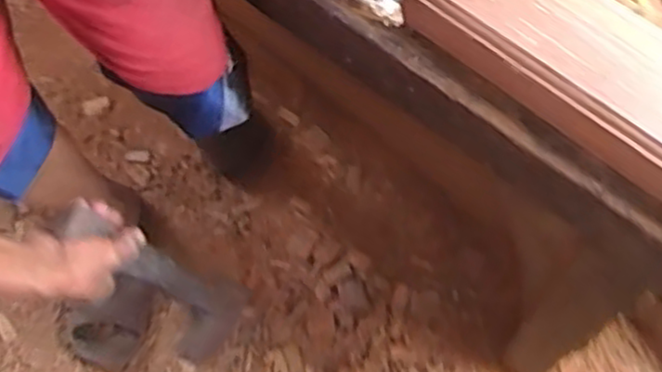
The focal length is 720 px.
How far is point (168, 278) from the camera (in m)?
0.763
